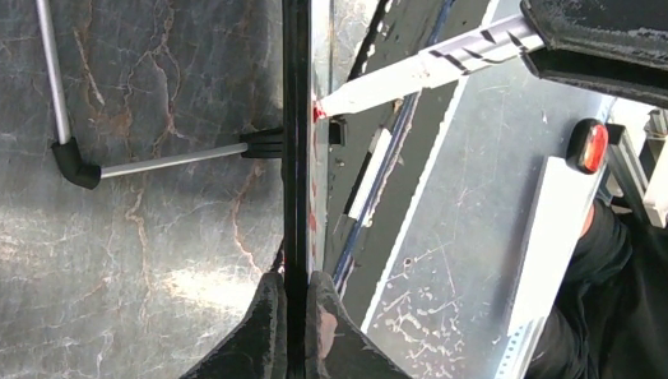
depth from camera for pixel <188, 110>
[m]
Pixel <188, 110> sits about 0.280m away.
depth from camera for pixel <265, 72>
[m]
Pixel <265, 72> sits about 0.312m away.
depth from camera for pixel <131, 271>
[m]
Pixel <131, 271> sits about 0.277m away.
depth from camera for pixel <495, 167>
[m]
Pixel <495, 167> sits about 0.558m away.
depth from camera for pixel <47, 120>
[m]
Pixel <47, 120> sits about 0.230m away.
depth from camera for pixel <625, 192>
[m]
Pixel <625, 192> sits about 0.939m away.
